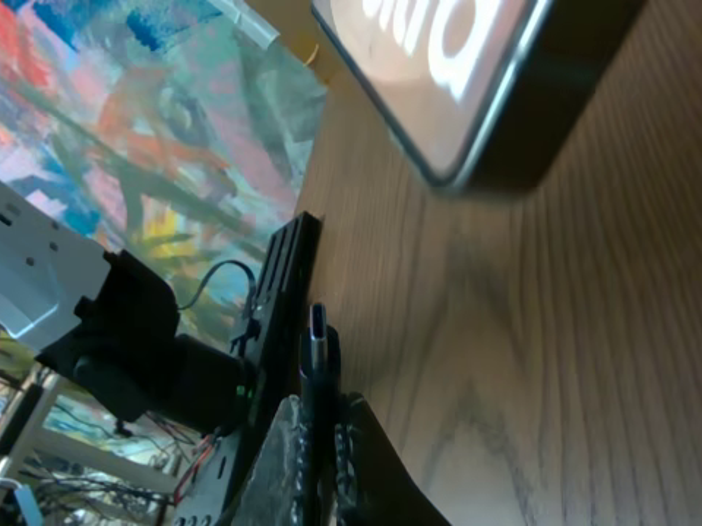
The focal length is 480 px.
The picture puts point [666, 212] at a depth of 22 cm.
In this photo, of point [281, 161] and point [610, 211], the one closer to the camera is point [610, 211].
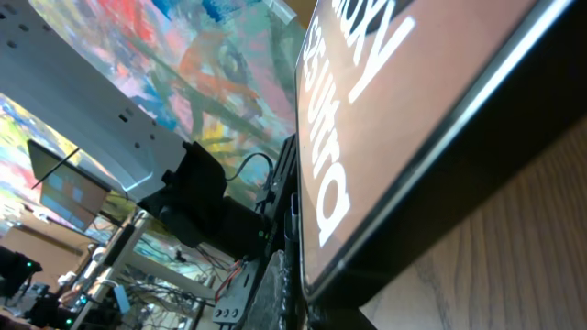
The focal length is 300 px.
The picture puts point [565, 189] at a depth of 17 cm.
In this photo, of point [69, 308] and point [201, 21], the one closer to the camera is point [201, 21].
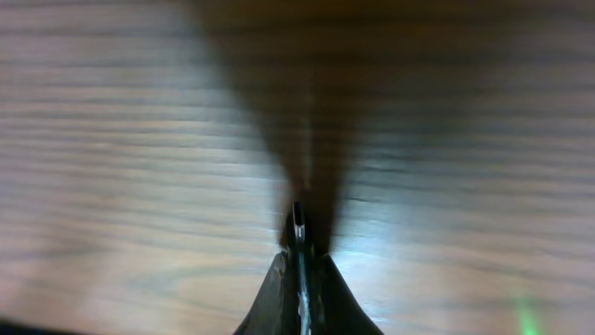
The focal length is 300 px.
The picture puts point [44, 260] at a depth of 13 cm.
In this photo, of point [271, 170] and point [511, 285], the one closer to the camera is point [271, 170].
